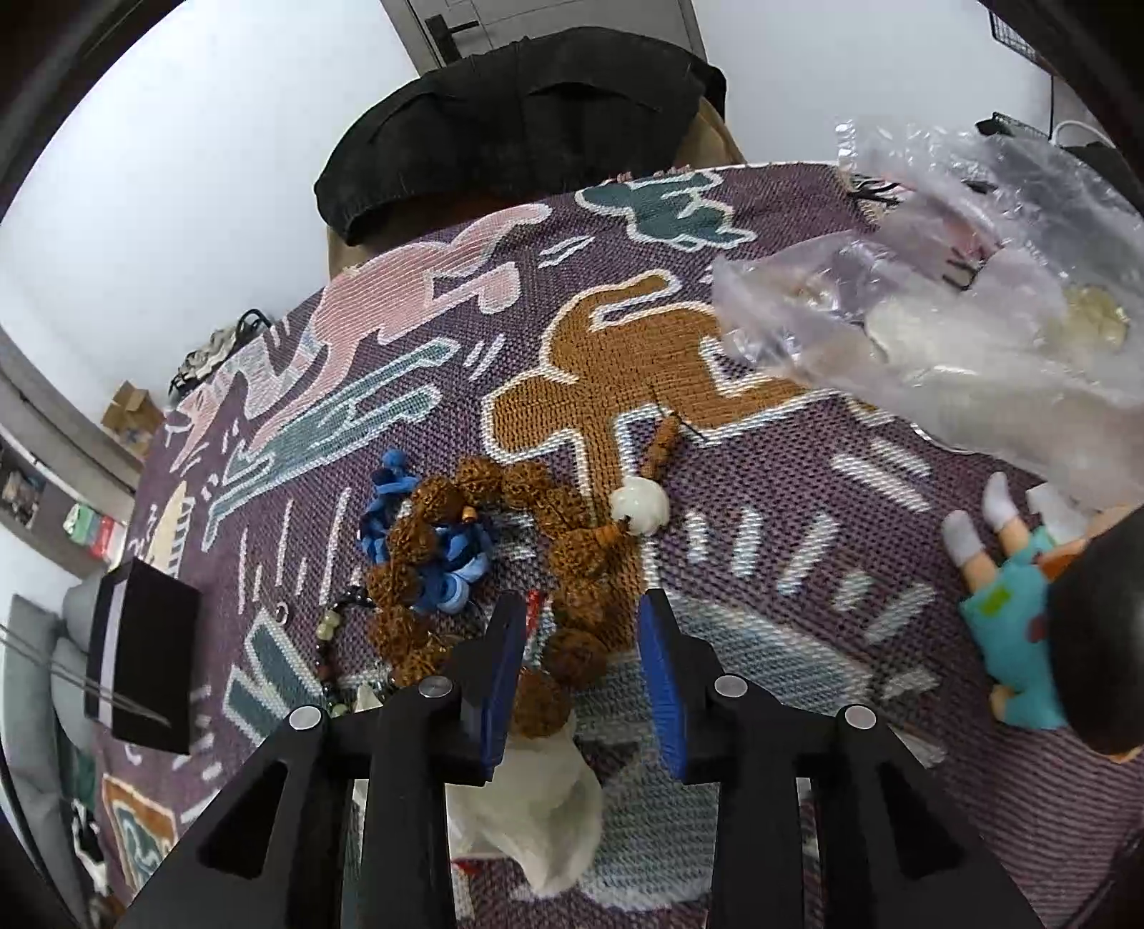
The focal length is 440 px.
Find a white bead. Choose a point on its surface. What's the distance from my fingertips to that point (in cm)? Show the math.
Where the fingertips would meet: at (582, 613), depth ≈ 12.9 cm
White bead: at (641, 501), depth ≈ 15.2 cm
Forward = object depth - fingertip depth = 15.2 - 12.9 = 2.3 cm
Right of the fingertips ≈ 2.1 cm
Down from the fingertips ≈ -3.3 cm
Straight-line distance = sqrt(forward^2 + right^2 + down^2) = sqrt(2.3^2 + 2.1^2 + (-3.3)^2) = 4.5 cm
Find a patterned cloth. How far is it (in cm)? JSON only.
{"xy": [534, 330], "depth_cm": 22.2}
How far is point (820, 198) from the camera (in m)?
0.217
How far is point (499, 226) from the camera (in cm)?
27.5
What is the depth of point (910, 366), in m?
0.089
